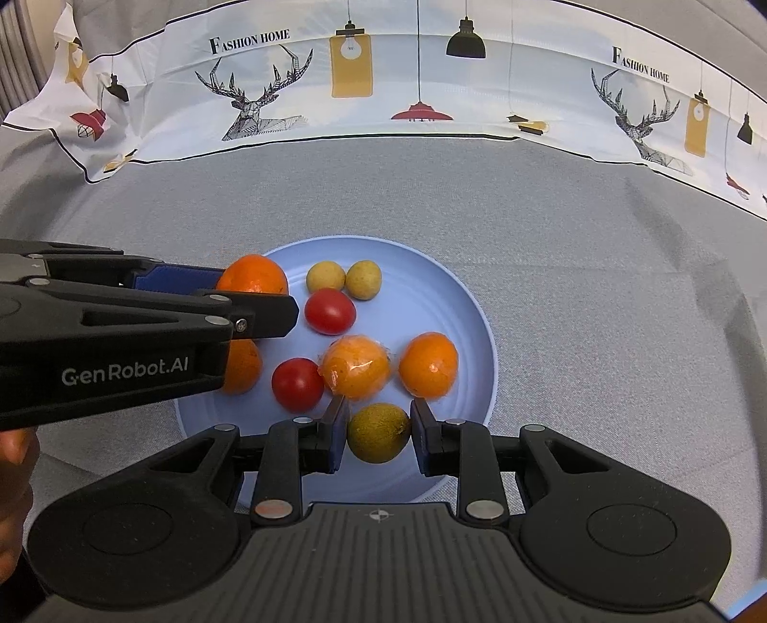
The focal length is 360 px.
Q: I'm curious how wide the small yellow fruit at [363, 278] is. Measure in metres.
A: around 0.025 metres
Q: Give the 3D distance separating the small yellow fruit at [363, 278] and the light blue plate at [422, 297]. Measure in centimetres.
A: around 4.3 centimetres
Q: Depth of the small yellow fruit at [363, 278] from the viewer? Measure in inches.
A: around 9.7 inches
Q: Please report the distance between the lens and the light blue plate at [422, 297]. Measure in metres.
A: around 0.251 metres
